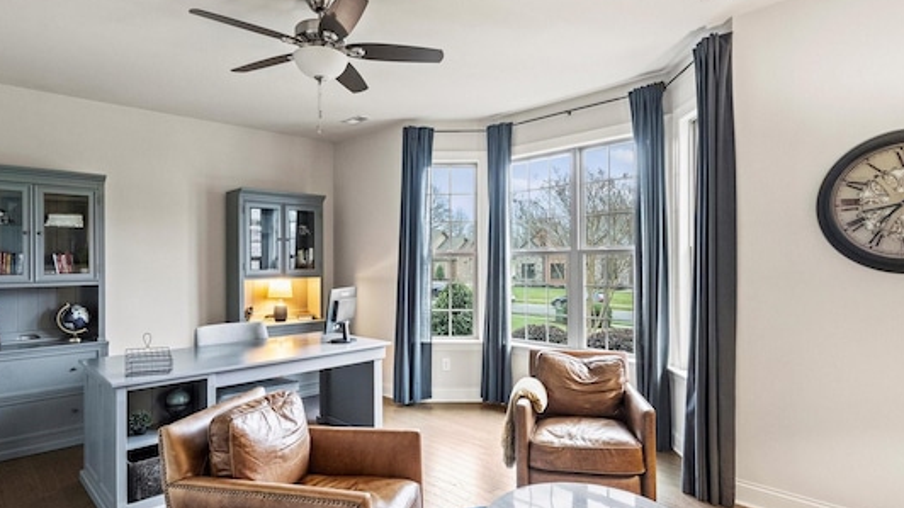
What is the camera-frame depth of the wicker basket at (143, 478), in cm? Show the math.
Edges: (140, 448), (145, 500)
Physical size across the line of sight ≈ 28.1 cm
Size in the image = √((145 − 140)² + (500 − 448)²) = 52 px
Focal length ≈ 510 px
Distance from the camera = focal length × physical size / size in the image = 510 × 28.1 / 52 = 275.6 cm
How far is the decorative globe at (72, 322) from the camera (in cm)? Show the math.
Edges: (72, 303), (72, 342)
Physical size across the line of sight ≈ 31.3 cm
Size in the image = 342 − 303 = 39 px
Distance from the camera = focal length × physical size / size in the image = 510 × 31.3 / 39 = 409.3 cm
